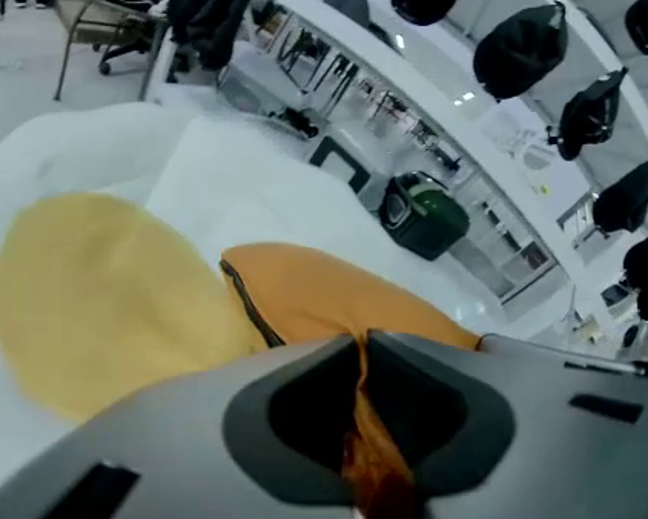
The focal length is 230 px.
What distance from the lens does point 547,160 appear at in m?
2.17

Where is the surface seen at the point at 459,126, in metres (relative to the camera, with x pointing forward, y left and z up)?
(0.379, -0.282, 0.275)

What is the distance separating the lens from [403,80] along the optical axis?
0.37 m

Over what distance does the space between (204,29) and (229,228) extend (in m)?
0.55

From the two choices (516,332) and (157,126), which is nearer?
(157,126)

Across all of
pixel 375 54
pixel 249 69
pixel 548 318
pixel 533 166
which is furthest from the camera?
pixel 533 166

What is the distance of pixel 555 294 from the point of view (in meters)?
0.87

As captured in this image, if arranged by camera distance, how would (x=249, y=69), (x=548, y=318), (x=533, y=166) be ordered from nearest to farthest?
1. (x=249, y=69)
2. (x=548, y=318)
3. (x=533, y=166)

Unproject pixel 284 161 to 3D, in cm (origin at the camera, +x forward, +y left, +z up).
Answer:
(53.5, 10.1, 23.6)

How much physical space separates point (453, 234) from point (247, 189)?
0.73 meters

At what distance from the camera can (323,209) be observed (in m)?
0.52

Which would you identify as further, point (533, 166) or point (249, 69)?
point (533, 166)

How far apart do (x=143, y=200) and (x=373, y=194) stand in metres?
0.67

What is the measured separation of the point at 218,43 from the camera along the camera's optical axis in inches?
16.80

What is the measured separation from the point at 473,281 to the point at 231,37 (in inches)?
56.73

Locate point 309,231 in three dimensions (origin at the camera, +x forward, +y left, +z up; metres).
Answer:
(0.490, 0.032, 0.060)

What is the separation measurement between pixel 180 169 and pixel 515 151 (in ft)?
13.61

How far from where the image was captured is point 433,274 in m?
0.87

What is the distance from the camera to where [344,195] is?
21.88 inches

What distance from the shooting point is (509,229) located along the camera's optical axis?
108.96 inches

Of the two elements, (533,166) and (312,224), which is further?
(533,166)

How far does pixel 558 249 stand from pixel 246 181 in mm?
793

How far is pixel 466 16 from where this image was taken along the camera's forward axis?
449 mm
